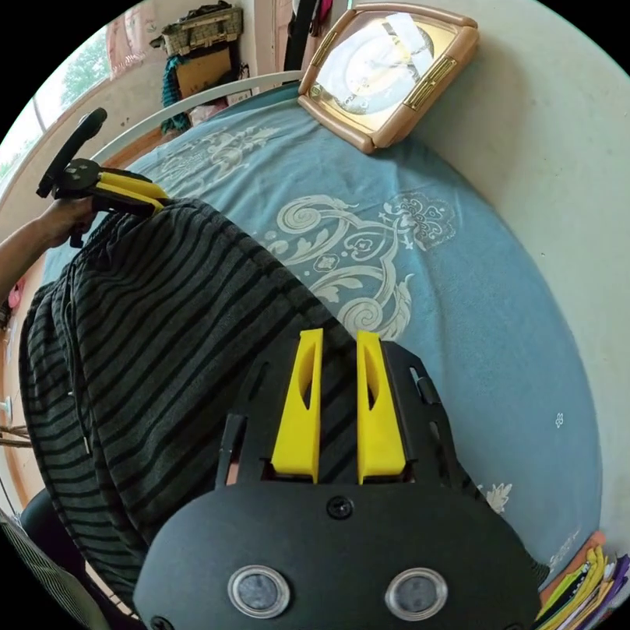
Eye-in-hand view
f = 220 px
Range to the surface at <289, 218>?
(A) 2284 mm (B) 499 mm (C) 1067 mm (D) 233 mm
D
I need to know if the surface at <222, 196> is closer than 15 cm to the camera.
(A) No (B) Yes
A
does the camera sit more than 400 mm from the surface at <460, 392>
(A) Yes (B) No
B
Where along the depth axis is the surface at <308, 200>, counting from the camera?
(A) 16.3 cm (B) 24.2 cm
B
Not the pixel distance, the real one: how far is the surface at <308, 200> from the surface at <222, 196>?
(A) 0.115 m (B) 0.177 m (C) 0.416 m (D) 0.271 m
A
